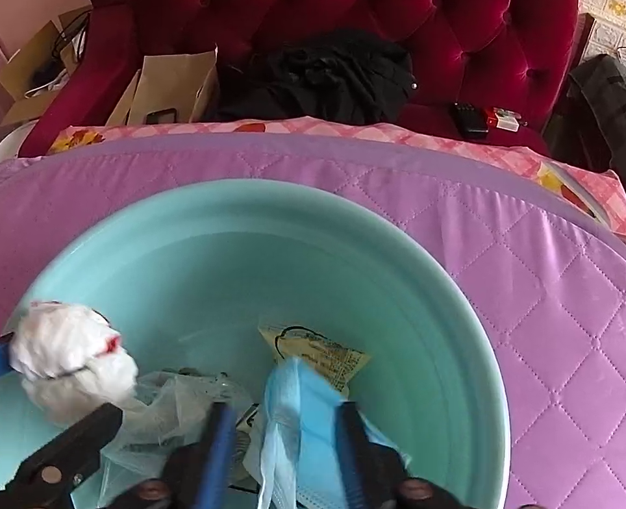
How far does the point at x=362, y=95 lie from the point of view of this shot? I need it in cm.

75.7 centimetres

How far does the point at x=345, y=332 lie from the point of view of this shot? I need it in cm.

23.9 centimetres

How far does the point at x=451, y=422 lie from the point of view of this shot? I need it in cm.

16.9 centimetres

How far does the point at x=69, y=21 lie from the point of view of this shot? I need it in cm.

97.9 centimetres

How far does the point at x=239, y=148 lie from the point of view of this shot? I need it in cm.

35.7 centimetres

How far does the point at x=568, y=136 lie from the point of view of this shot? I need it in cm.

105.2 centimetres

